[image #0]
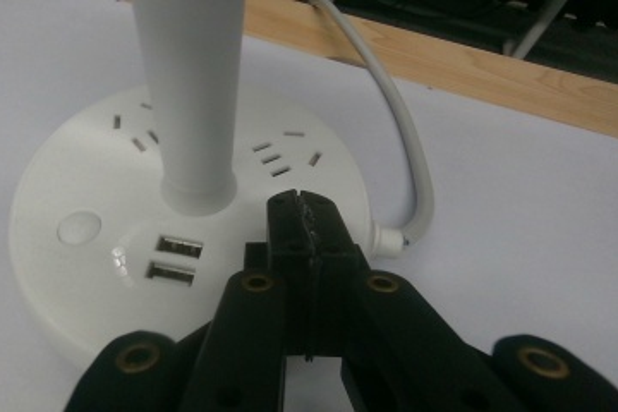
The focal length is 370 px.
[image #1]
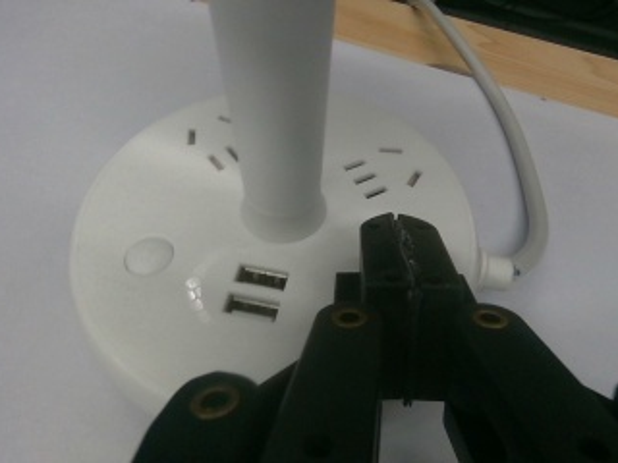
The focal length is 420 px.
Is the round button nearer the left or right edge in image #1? Left.
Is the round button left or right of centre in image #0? Left.
